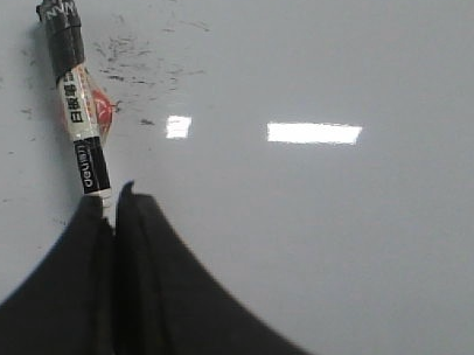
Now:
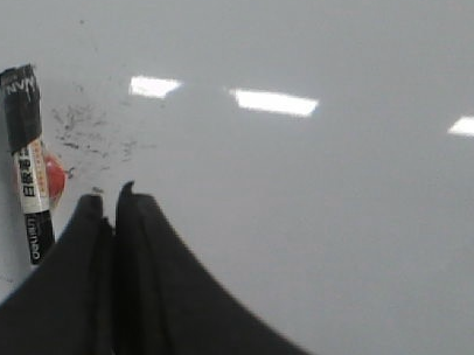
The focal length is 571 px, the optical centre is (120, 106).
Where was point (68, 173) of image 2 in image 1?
[115, 107]
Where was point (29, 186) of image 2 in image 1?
[77, 111]
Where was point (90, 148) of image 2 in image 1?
[135, 80]
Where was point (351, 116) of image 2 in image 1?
[410, 23]
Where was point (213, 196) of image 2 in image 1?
[270, 119]
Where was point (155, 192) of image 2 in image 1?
[208, 119]
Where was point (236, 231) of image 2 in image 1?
[299, 155]
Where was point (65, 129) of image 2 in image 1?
[109, 61]
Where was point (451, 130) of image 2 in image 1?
out of view
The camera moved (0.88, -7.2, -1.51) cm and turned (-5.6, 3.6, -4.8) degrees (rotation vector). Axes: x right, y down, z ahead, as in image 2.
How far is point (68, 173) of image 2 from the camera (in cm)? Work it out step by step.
Match in image 1: (115, 107)
Lens distortion: small
With the camera's turn undone = (115, 107) rotated by (5.6, -3.6, 4.8) degrees = (81, 49)
Shift in y = 49 − 173 = -124 px
Pixels from centre = 49 − 106 = -57 px
Depth = (focal length × move down − pixels from centre × move ahead) ÷ shift = (571 × (-7.2) − (-57) × (-1.51)) ÷ (-124) = (-4111.2 − 86.07) ÷ (-124) = -4197.27 ÷ (-124) = 33.8 cm
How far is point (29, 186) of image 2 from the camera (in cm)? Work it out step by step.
Match in image 1: (77, 111)
Lens distortion: small
With the camera's turn undone = (77, 111) rotated by (5.6, -3.6, 4.8) degrees = (43, 50)
Shift in y = 50 − 186 = -136 px
Pixels from centre = 50 − 106 = -56 px
Depth = (focal length × move down − pixels from centre × move ahead) ÷ shift = (571 × (-7.2) − (-56) × (-1.51)) ÷ (-136) = (-4111.2 − 84.56) ÷ (-136) = -4195.76 ÷ (-136) = 30.9 cm
